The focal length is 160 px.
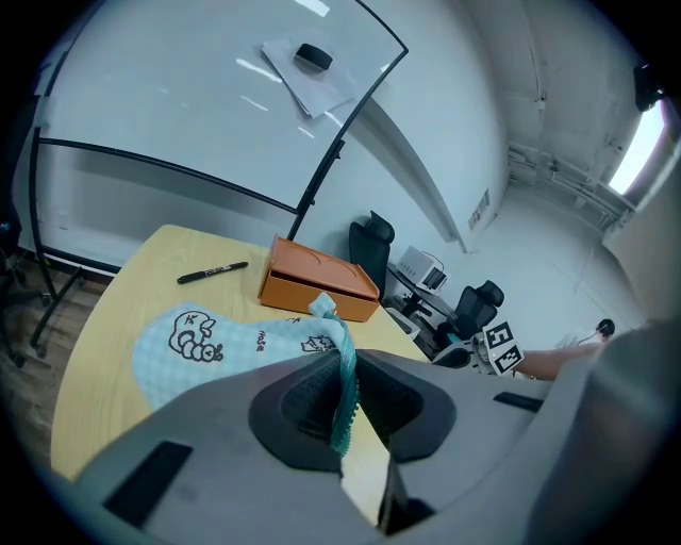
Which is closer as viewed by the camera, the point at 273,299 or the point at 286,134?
the point at 273,299

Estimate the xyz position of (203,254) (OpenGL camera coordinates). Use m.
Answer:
(-0.286, 0.035, -0.270)

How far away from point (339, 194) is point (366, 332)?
839mm

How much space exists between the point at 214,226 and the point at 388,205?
1137 mm

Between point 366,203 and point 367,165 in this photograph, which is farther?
point 366,203

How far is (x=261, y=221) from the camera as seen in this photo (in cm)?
79.0

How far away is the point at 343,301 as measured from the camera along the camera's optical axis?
0.305 metres

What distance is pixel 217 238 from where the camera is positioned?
1.127ft

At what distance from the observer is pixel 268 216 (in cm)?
79.5

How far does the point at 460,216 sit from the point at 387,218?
0.992 m

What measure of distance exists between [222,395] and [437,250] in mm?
2300

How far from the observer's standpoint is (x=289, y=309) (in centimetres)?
27.4

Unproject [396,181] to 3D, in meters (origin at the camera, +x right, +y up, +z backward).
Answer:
(0.385, 0.654, -1.042)

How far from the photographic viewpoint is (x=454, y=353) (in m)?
0.303

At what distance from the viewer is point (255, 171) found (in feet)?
1.412

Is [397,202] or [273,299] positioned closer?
[273,299]

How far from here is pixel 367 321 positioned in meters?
0.375

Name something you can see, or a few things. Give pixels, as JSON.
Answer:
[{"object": "pouch", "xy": [213, 340]}]
